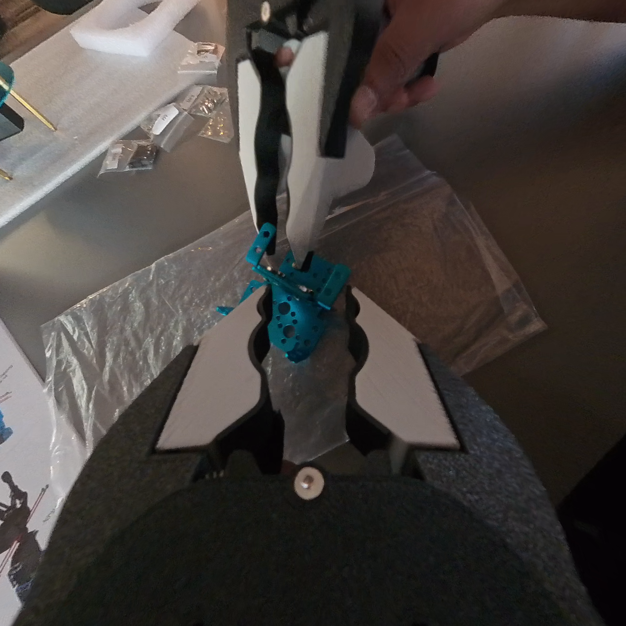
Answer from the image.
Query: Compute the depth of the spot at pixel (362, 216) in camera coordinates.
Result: 18.8 cm
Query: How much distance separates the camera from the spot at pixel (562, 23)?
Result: 21.4 cm
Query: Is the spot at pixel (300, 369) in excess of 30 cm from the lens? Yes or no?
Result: no
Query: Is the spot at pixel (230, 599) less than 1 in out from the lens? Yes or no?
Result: no
